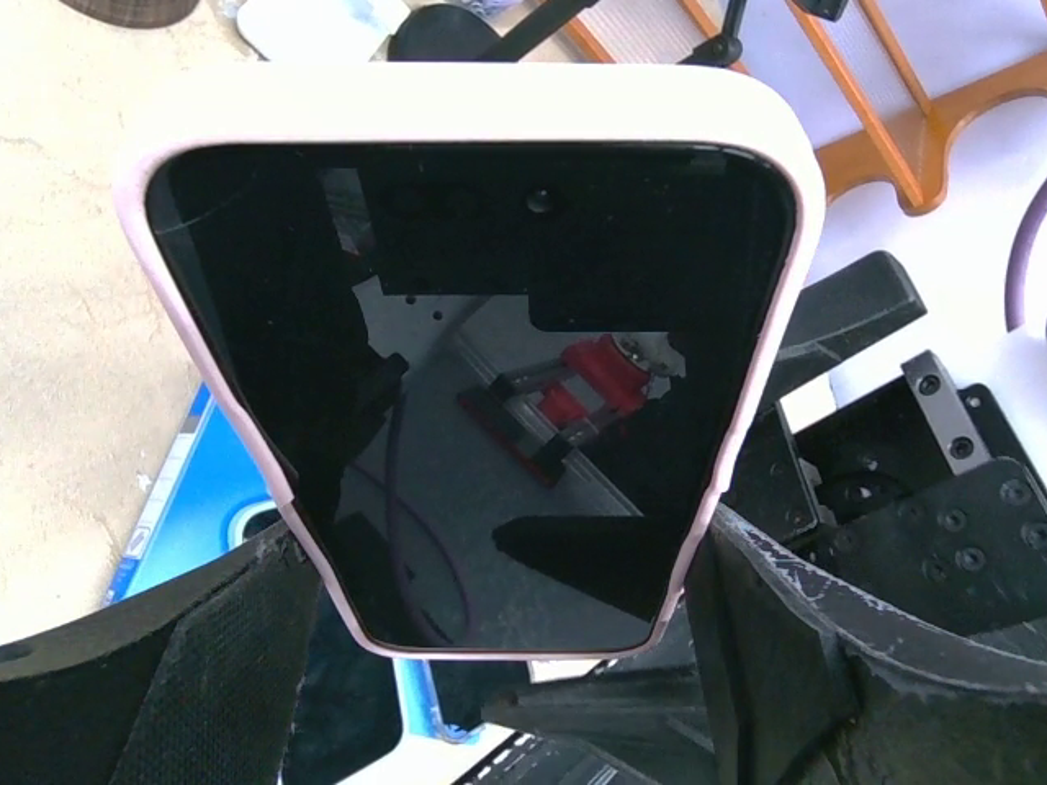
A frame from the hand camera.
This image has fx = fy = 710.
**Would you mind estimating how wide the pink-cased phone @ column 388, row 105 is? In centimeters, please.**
7.2

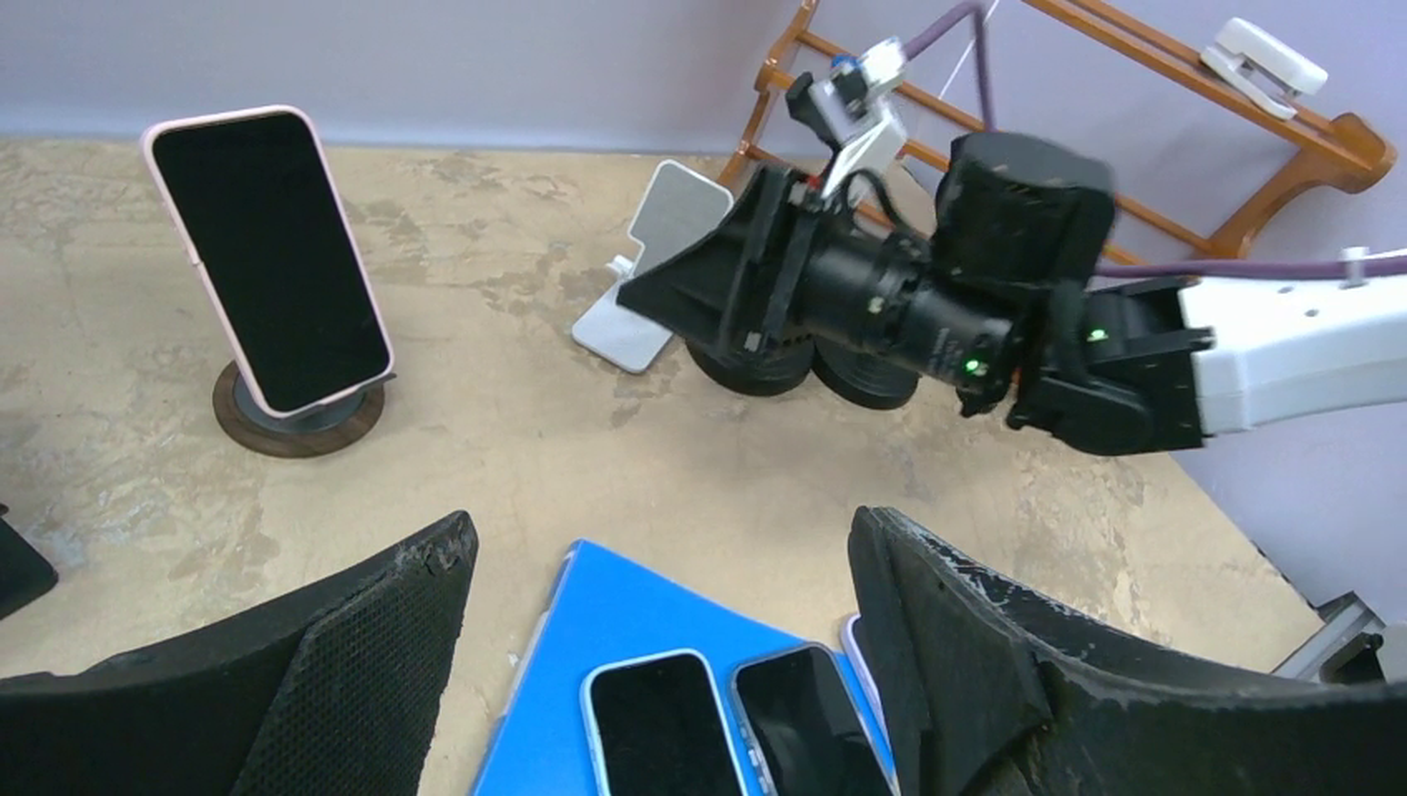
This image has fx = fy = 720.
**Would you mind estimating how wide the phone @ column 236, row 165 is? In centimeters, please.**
7.3

